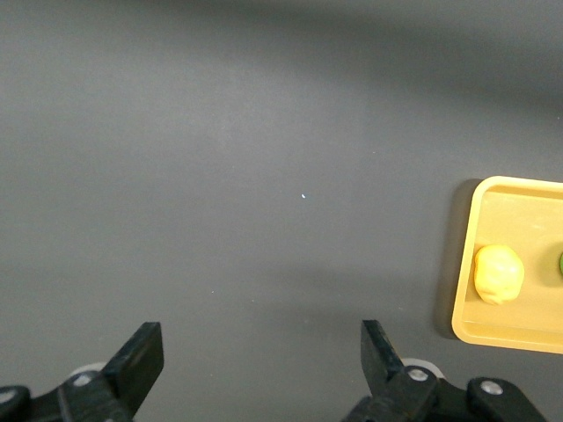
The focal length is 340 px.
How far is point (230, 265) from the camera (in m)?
0.55
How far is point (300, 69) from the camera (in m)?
0.52
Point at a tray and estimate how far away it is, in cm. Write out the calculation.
Position in the image: (516, 213)
Edges: (506, 346), (524, 179)
Apparent size = sqrt((524 - 506)^2 + (346 - 179)^2) = 168 px
True size ≈ 26.3 cm
Depth = focal length * true size / apparent size = 340 * 26.3 / 168 = 53.2 cm
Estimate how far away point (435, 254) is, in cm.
54.3
